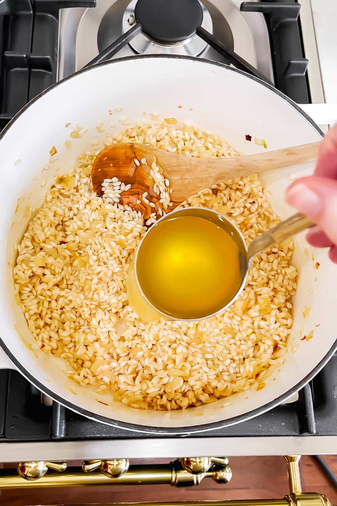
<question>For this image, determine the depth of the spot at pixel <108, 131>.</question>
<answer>51.3cm.</answer>
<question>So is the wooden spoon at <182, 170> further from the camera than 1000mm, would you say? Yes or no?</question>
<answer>No.</answer>
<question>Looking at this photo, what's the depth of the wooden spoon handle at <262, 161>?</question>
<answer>45.1cm.</answer>
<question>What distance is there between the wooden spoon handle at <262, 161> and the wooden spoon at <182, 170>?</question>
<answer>7.2cm.</answer>
